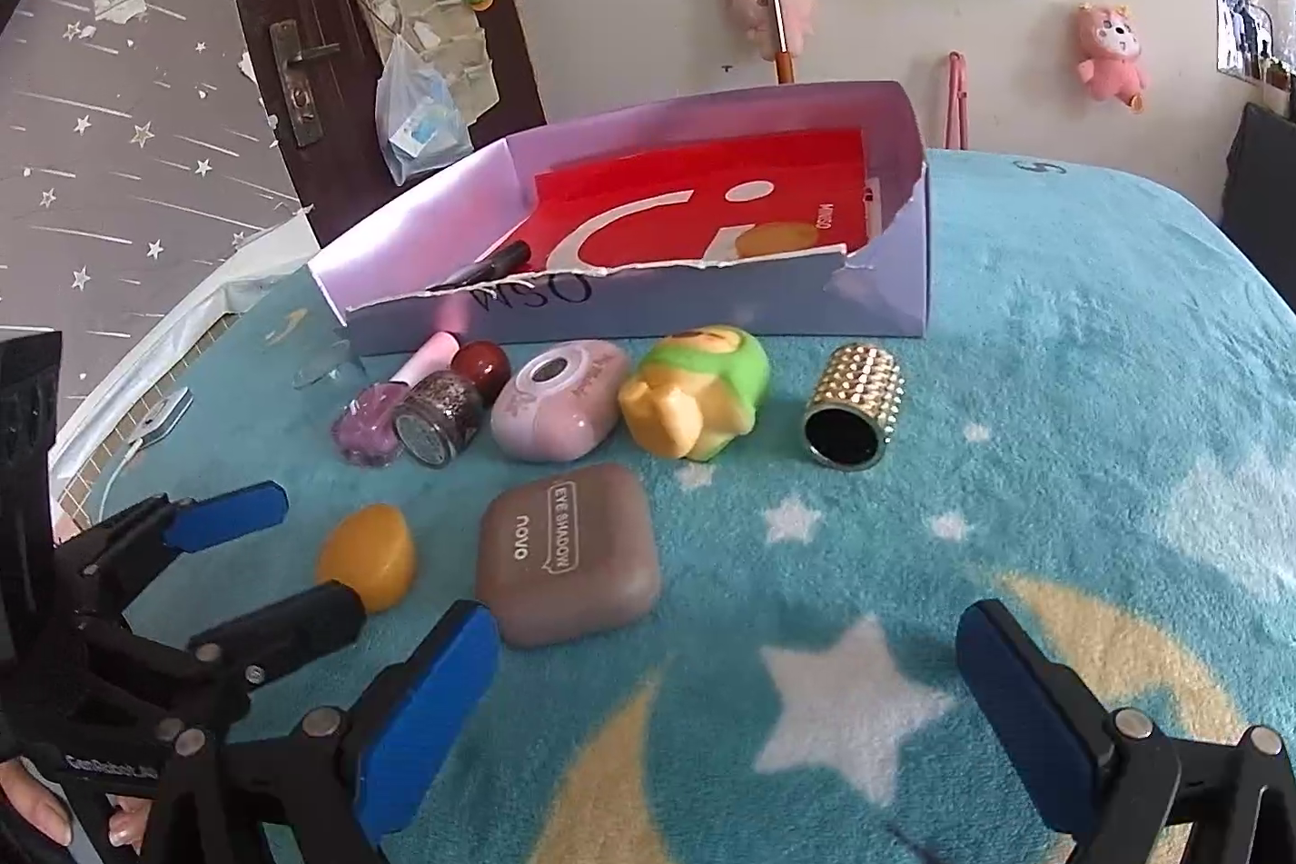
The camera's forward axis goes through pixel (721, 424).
**Question:** Estimate the camera-relative 3D coordinates of the green-and-yellow toy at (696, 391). Units: millimetres. Axes: x right, y down, z forward.
**Answer:** (-8, -14, 148)

